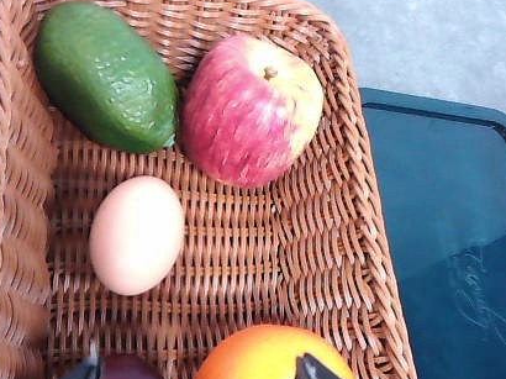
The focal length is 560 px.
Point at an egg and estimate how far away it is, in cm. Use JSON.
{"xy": [136, 235], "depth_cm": 25.6}
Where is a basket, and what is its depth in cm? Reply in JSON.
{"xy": [5, 226], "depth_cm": 22.8}
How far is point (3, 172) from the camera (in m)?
0.230
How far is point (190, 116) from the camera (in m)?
0.290
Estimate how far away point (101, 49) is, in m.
0.267
